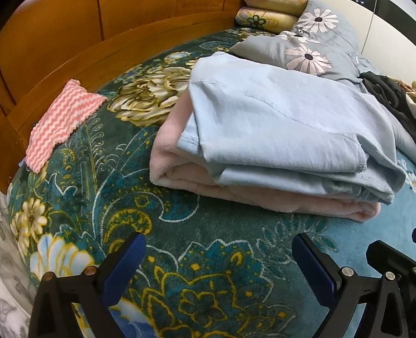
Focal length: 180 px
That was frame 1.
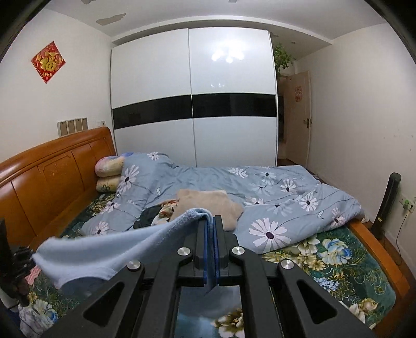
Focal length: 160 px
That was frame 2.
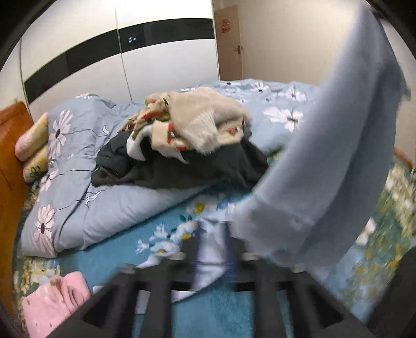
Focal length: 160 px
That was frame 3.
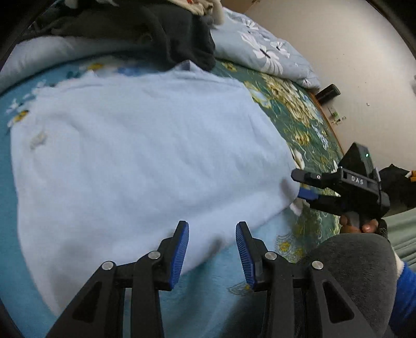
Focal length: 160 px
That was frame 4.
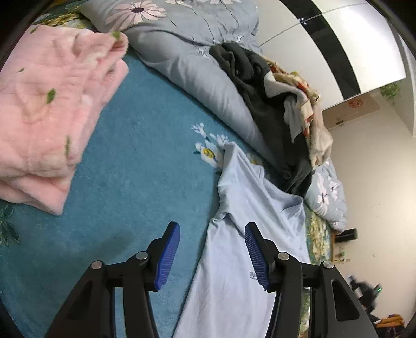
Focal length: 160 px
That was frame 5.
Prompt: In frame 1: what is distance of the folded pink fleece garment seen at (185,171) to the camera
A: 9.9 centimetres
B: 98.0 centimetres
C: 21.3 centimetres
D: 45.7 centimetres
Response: C

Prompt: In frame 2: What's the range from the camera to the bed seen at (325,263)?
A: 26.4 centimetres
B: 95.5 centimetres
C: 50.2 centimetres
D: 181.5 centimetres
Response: C

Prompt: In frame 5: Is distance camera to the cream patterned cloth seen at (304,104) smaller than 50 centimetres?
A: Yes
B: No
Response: A

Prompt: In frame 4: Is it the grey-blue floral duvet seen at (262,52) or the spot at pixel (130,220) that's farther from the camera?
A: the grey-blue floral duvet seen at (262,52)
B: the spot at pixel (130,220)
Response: A

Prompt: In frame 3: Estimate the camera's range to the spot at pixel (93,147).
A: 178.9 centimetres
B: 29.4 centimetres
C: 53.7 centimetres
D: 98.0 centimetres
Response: C

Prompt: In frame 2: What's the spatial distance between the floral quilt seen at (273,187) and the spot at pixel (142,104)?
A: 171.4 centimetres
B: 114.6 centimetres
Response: A

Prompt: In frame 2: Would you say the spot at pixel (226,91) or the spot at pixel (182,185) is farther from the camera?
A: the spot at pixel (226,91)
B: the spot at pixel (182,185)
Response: A

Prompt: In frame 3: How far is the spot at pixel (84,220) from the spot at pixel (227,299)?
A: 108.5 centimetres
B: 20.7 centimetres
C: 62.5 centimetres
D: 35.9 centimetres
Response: D

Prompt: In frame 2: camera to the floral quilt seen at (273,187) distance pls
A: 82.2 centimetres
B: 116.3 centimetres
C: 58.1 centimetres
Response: B

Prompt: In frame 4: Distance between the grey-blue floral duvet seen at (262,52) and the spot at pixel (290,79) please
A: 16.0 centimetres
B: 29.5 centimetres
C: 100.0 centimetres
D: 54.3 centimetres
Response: A

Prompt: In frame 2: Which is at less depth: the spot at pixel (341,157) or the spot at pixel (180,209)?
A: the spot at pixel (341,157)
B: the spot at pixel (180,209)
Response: B

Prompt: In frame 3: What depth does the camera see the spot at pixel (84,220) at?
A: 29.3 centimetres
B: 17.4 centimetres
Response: A

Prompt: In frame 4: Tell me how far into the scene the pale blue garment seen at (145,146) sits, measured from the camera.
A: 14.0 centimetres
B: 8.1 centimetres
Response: A

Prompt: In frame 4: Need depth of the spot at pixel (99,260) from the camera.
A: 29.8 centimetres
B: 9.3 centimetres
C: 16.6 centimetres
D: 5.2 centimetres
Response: B

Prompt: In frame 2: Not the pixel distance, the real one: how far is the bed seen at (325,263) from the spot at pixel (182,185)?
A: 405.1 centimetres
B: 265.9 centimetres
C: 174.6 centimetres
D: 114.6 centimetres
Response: D

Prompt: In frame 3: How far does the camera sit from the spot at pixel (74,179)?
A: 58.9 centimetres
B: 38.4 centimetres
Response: B

